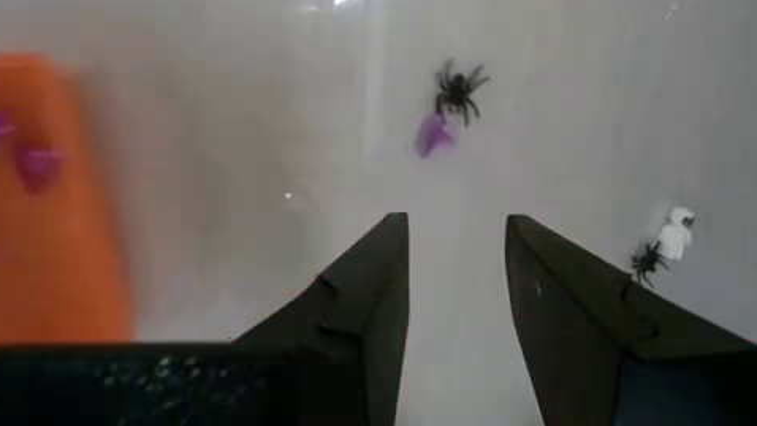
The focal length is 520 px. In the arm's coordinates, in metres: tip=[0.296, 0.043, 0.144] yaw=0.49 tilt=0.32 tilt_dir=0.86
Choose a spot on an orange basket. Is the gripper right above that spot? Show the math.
Orange basket: pixel (40, 293)
Going straight down, the gripper lands at: (343, 118)
Offset right in the image ≈ -0.139 m
Offset up in the image ≈ -0.070 m
Image right, in the arm's axes = (cos(yaw), sin(yaw)) = (cos(0.49), sin(0.49)) = (0.882, 0.471)
Image up, in the arm's axes = (-sin(yaw), cos(yaw)) = (-0.471, 0.882)
Move = offset right × image right + offset up × image up = -0.139 × (0.882, 0.471) + (-0.070) × (-0.471, 0.882) = (-0.090, -0.127) m
New position = tip + move = (0.296, 0.043) + (-0.090, -0.127) = (0.206, -0.084) m
Length of the move = √((-0.090)² + (-0.127)²) = 0.156 m
Lined up (within 0.02 m)? 0.156 ≥ 0.02, so no
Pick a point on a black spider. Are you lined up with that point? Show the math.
Black spider: pixel (456, 84)
Going straight down, the gripper lands at: (343, 118)
Offset right in the image ≈ 0.059 m
Offset up in the image ≈ 0.014 m
Image right, in the arm's axes = (cos(yaw), sin(yaw)) = (cos(0.49), sin(0.49)) = (0.882, 0.471)
Image up, in the arm's axes = (-sin(yaw), cos(yaw)) = (-0.471, 0.882)
Move = offset right × image right + offset up × image up = 0.059 × (0.882, 0.471) + 0.014 × (-0.471, 0.882) = (0.045, 0.040) m
New position = tip + move = (0.296, 0.043) + (0.045, 0.040) = (0.341, 0.083) m
Length of the move = √(0.045² + 0.040²) = 0.060 m
Lined up (within 0.02 m)? 0.060 ≥ 0.02, so no
